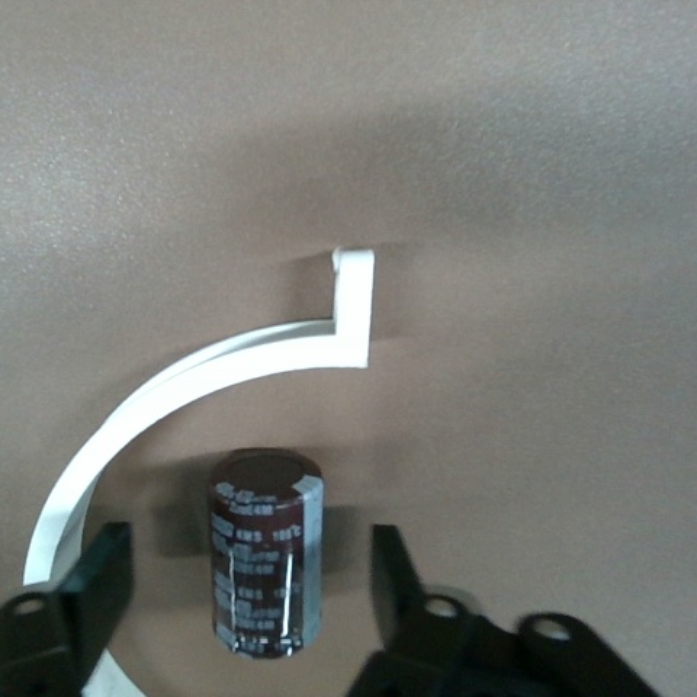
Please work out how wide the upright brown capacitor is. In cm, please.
~2.7 cm
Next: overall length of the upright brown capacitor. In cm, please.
~5.2 cm
